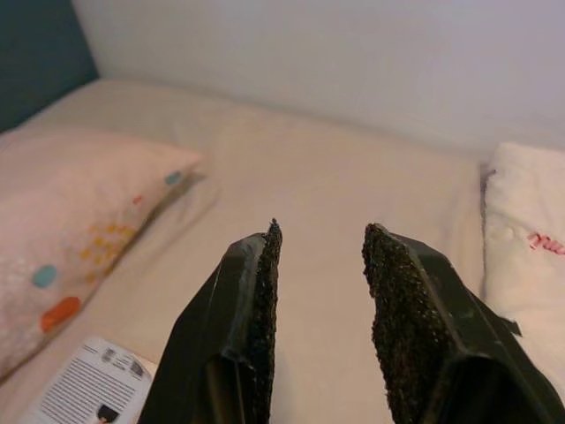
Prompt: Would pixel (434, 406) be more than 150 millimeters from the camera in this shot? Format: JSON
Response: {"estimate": false}

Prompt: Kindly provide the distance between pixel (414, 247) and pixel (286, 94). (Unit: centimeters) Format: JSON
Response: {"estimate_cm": 86.2}

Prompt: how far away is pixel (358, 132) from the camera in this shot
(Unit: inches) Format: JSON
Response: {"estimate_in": 34.0}

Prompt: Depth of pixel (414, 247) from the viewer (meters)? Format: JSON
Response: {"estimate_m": 0.081}

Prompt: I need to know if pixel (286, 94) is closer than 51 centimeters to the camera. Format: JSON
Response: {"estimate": false}

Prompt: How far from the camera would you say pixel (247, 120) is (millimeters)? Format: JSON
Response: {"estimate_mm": 870}

